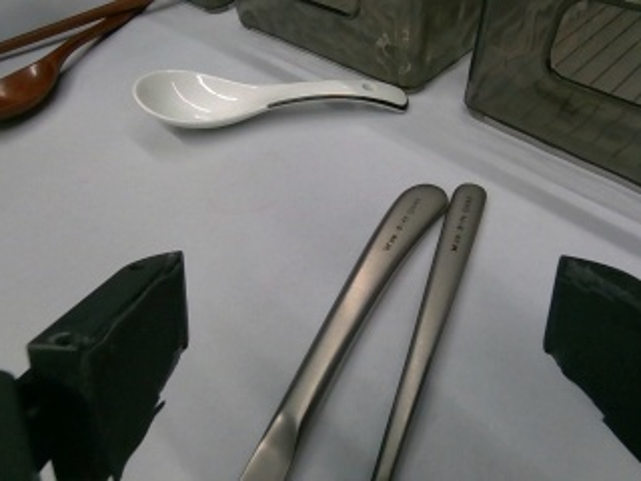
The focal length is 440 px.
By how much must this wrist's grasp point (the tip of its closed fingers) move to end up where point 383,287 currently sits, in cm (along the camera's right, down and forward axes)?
(1.3, 1.0, 3.9)

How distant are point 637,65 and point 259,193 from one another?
198 mm

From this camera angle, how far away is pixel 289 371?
13.8 centimetres

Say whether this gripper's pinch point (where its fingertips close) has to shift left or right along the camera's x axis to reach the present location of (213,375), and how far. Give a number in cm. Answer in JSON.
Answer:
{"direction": "left", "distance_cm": 4.4}

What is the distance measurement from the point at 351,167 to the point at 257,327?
8.4cm

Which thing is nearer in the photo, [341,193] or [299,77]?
[341,193]

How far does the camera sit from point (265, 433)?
0.125 m

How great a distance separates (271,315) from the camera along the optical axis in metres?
0.151

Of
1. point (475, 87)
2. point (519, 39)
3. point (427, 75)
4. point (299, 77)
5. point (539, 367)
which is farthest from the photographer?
point (299, 77)

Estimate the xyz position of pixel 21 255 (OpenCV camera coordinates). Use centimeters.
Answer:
(-12.7, 0.6, 18.4)

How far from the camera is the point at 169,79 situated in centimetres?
22.3

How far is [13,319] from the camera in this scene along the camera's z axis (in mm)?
164

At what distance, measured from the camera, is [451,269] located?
0.149m

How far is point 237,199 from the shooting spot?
0.189m

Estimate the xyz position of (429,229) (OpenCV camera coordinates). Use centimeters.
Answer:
(4.2, -0.4, 16.7)

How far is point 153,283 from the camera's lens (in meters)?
0.077

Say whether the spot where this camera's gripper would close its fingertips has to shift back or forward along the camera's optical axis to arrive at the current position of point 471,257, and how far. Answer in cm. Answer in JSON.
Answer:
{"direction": "forward", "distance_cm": 4.4}

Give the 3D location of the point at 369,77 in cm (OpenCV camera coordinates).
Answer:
(2.6, -8.8, 23.4)

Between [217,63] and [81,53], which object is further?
[81,53]

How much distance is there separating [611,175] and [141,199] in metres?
0.199

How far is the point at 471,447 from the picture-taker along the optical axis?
0.386ft

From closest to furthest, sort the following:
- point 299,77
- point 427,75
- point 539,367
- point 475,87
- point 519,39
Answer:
1. point 539,367
2. point 519,39
3. point 475,87
4. point 427,75
5. point 299,77

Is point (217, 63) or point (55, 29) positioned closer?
point (217, 63)

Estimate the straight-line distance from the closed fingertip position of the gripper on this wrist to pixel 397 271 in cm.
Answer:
4.8

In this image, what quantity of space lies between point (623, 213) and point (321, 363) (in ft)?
0.410

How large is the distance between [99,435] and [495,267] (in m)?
0.131
